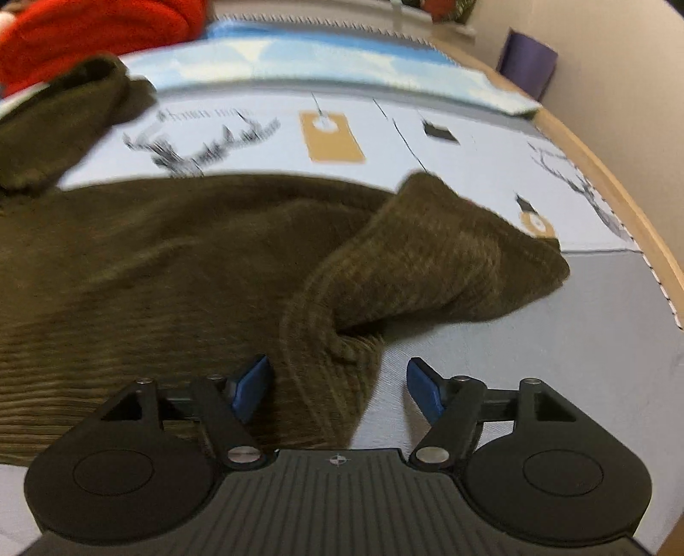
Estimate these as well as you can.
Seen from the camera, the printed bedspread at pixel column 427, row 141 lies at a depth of 0.345 metres.
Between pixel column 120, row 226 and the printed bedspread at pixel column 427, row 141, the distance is 0.333 metres.
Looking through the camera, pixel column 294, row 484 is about 0.049 metres away.
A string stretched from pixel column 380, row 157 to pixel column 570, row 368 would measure 0.257 metres.
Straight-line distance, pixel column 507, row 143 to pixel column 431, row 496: 0.520 metres.
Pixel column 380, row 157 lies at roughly 0.298 metres from the camera.
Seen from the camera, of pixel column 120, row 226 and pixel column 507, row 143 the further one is pixel column 507, row 143.
